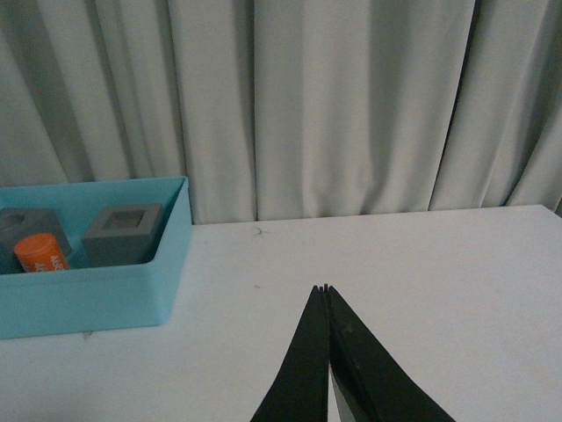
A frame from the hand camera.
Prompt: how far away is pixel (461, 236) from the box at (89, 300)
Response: Approx. 563 mm

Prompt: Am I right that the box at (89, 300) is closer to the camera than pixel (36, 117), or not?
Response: Yes

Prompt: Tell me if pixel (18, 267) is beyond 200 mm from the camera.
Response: Yes

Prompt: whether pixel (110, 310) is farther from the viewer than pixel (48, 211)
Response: No

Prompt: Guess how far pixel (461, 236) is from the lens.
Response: Approx. 589 mm

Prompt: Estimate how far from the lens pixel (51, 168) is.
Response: Approx. 558 mm

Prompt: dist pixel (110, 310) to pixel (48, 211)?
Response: Approx. 217 mm

